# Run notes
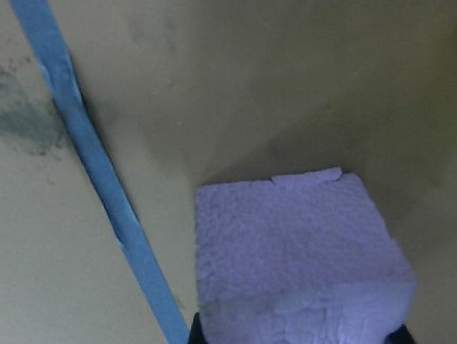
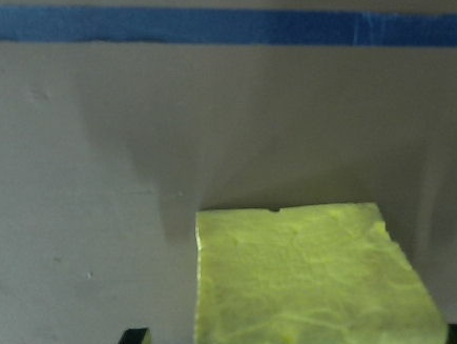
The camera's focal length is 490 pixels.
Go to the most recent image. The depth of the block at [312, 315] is 120 mm.
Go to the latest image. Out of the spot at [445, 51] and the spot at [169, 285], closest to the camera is the spot at [445, 51].
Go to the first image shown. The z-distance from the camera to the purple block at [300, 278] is 125 mm.
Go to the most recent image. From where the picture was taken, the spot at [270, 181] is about 160 mm away.
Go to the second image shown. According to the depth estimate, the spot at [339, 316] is 119 mm from the camera.
